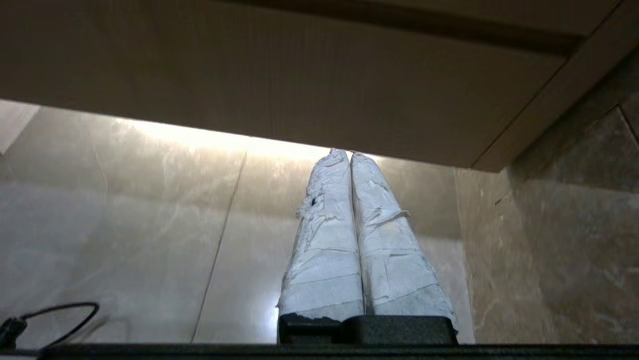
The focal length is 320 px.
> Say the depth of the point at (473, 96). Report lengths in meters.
0.476 meters.
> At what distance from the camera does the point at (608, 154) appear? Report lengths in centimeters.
42.5 centimeters.
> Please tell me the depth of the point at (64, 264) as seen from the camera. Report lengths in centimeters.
69.0 centimeters.
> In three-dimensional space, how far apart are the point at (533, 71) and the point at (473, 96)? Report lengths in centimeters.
7.9 centimeters.
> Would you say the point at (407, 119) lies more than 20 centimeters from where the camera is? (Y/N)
Y.
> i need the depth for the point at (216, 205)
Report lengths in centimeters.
79.4 centimeters.
